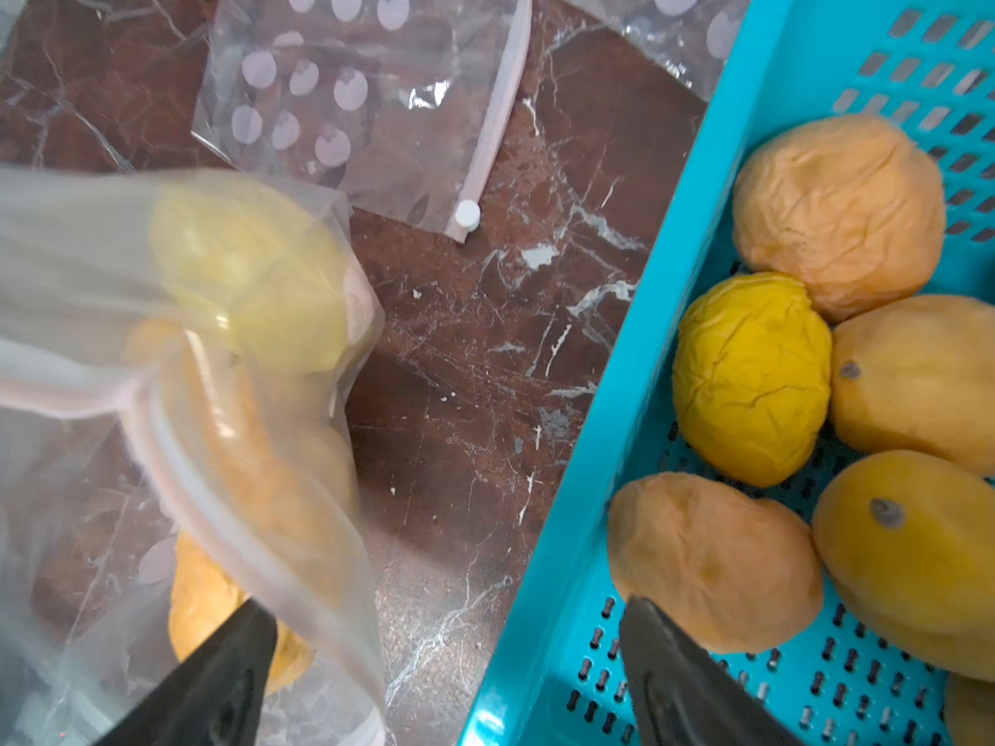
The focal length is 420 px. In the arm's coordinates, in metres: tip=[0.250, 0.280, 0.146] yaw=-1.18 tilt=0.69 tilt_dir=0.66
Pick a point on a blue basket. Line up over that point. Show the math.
Blue basket: pixel (862, 705)
Where the gripper would land: (501, 528)
Offset right in the picture ≈ 0.159 m
Offset up in the picture ≈ -0.065 m
Picture right, in the arm's axes = (cos(yaw), sin(yaw)) = (cos(-1.18), sin(-1.18)) = (0.381, -0.925)
Picture up, in the arm's axes = (-sin(yaw), cos(yaw)) = (0.925, 0.381)
Move = offset right · picture right + offset up · picture up = 0.159 · (0.381, -0.925) + (-0.065) · (0.925, 0.381) = (0.000, -0.172) m
New position = tip + move = (0.250, 0.280) + (0.000, -0.172) = (0.250, 0.108) m
Distance to move = √(0.000² + (-0.172)²) = 0.172 m
Lined up before moving (within 0.02 m)? 0.172 ≥ 0.02, so no
